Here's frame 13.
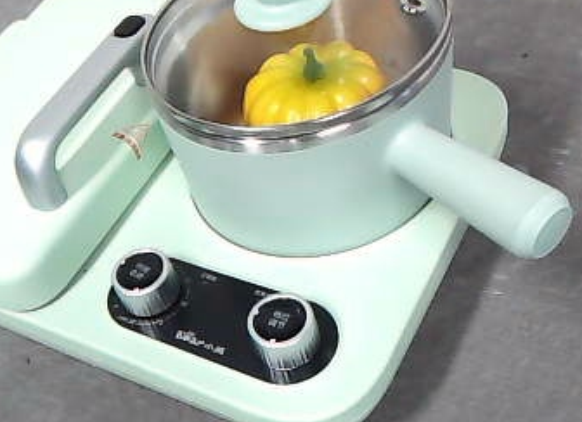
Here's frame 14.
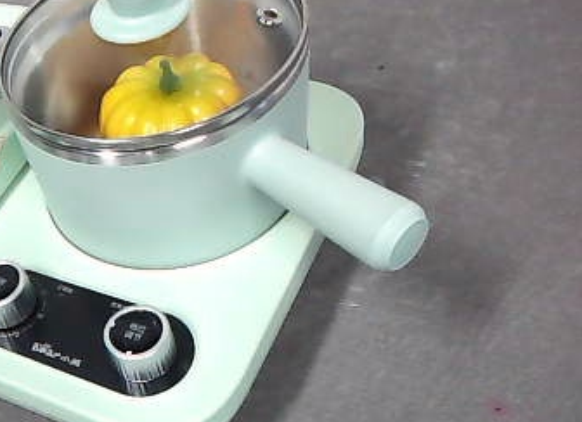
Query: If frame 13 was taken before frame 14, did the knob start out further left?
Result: no
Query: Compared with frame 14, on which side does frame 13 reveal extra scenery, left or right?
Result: left
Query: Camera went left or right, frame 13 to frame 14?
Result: right
